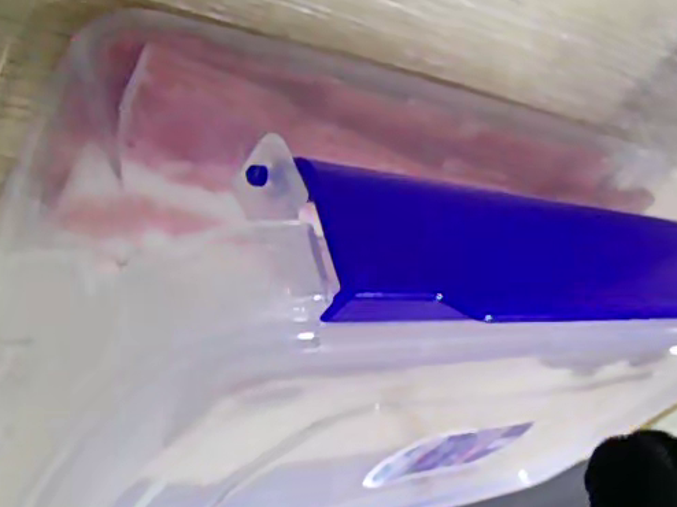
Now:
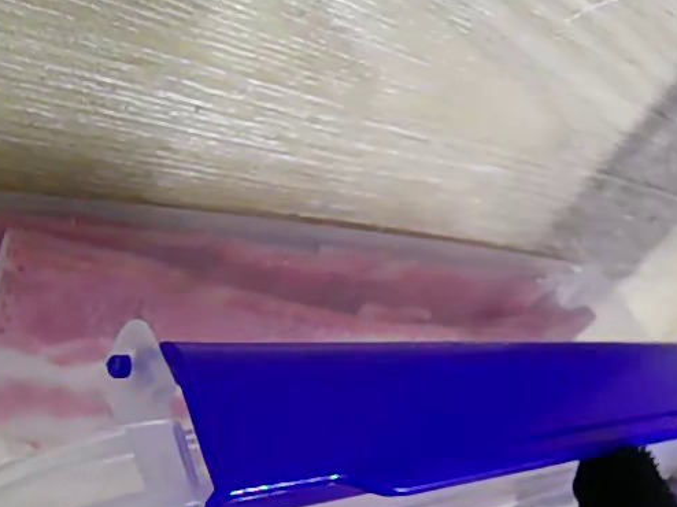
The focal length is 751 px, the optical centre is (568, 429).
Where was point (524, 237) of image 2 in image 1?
[594, 113]
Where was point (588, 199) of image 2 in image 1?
[662, 82]
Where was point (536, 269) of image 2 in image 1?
[602, 147]
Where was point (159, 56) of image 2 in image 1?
out of view
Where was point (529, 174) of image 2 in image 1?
[611, 49]
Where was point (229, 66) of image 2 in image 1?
out of view
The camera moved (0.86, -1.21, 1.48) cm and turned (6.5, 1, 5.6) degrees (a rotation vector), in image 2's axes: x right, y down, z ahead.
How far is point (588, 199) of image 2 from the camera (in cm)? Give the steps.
In image 1: (662, 82)
Lens distortion: small
Corrected for the turn = (662, 82) rotated by (-6.5, -1, -5.6) degrees = (616, 175)
Disparity in x = 616 − 588 = 28 px
Pixels from centre = 616 − 568 = 48 px
Depth = (focal length × move right − pixels from centre × move ahead) / disparity = (751 × 0.86 − 48 × 1.48) / 28 = (645.86 − 71.04) / 28 = 574.82 / 28 = 20.5 cm
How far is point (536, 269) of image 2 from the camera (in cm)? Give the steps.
In image 1: (602, 147)
Lens distortion: small
Corrected for the turn = (602, 147) rotated by (-6.5, -1, -5.6) degrees = (565, 239)
Disparity in y = 239 − 269 = -30 px
Pixels from centre = 239 − 429 = -190 px
Depth = (focal length × move down − pixels from centre × move ahead) / disparity = (751 × (-1.21) − (-190) × 1.48) / (-30) = (-908.71 − (-281.2)) / (-30) = -627.51 / (-30) = 20.9 cm
